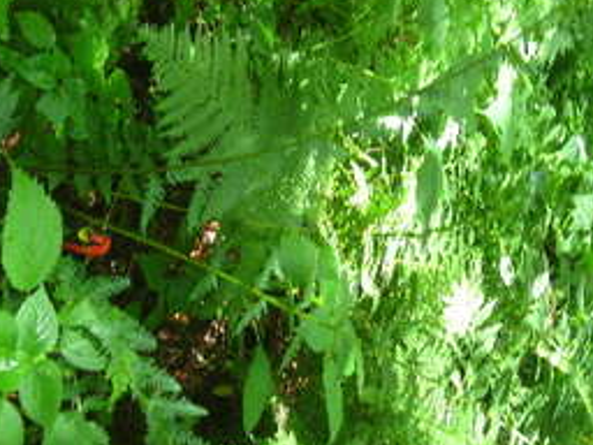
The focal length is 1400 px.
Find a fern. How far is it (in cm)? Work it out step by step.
Pixel: (242, 126)
Edge pixels: (151, 31), (311, 202)
Size in the image = √((311 - 151)² + (202 - 31)²) = 234 px
Real size ≈ 19.5 cm
Distance from the camera = focal length · real size / size in the image = 1400 · 19.5 / 234 = 116.7 cm
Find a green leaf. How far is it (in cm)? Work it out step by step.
Pixel: (31, 232)
Edge pixels: (26, 174), (28, 290)
Size in the image = √((28 - 26)² + (290 - 174)²) = 116 px
Real size ≈ 8.7 cm
Distance from the camera = focal length · real size / size in the image = 1400 · 8.7 / 116 = 105.0 cm
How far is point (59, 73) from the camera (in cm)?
120.6
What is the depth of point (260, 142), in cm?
117.1
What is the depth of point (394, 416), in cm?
144.2
